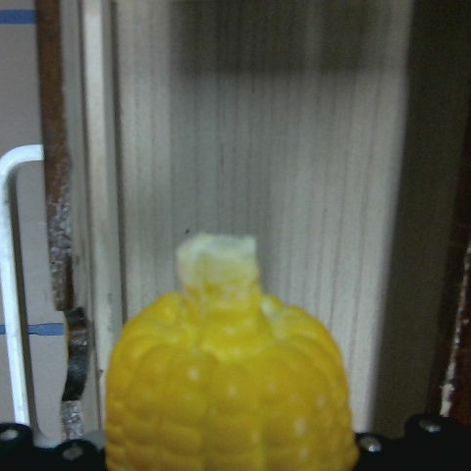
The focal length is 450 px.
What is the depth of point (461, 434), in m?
0.108
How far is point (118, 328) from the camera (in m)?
0.211
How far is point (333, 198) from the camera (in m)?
0.221
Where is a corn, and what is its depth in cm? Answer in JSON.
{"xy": [227, 380], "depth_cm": 10.2}
